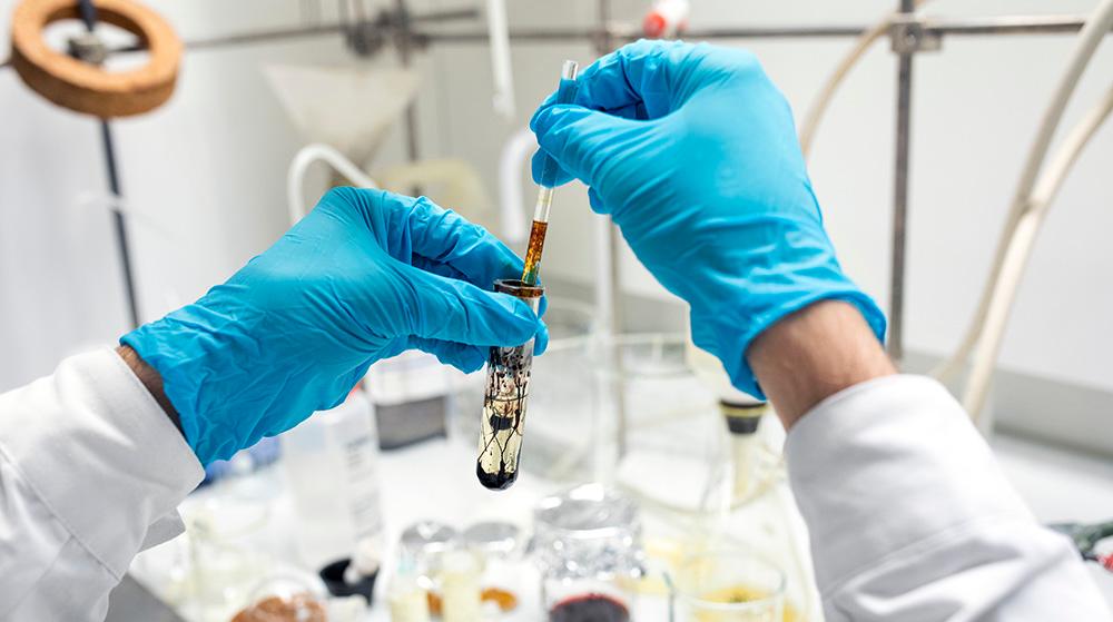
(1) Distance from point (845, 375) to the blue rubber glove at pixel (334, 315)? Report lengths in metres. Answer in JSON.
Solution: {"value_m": 0.246}
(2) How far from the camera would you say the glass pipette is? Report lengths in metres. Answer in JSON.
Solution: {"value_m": 0.684}
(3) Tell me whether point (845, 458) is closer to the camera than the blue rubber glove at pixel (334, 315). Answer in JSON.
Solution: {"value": true}
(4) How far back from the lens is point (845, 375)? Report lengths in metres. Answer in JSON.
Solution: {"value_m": 0.576}
